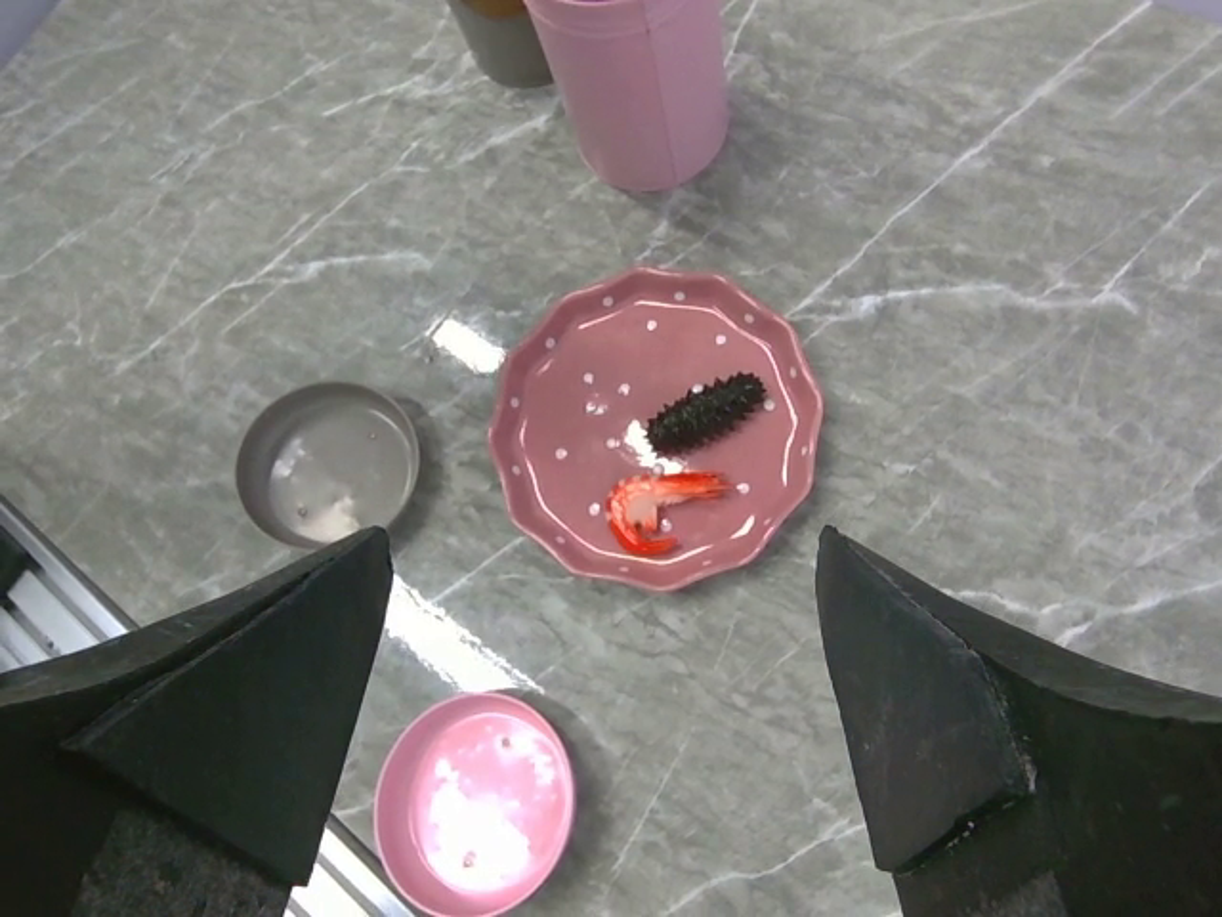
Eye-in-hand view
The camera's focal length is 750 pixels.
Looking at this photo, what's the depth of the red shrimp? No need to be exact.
Roughly 43 centimetres from the viewpoint.

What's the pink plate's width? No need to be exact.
Around 19 centimetres across.

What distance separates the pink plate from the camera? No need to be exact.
I'd estimate 47 centimetres.

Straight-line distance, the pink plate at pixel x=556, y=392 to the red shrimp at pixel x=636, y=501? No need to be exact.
Somewhere around 9 centimetres.

